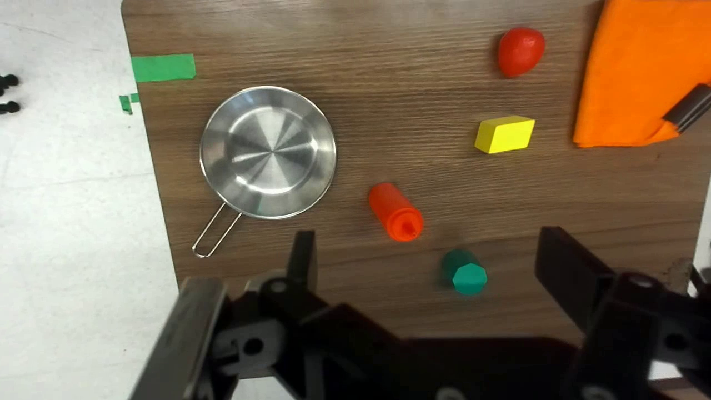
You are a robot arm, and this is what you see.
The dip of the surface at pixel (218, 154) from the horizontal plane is 36°.
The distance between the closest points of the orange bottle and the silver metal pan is 44 millimeters.
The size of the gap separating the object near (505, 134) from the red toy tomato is 41 millimeters.
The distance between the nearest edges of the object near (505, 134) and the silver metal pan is 153 millimeters.
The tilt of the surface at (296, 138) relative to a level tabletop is 2°.
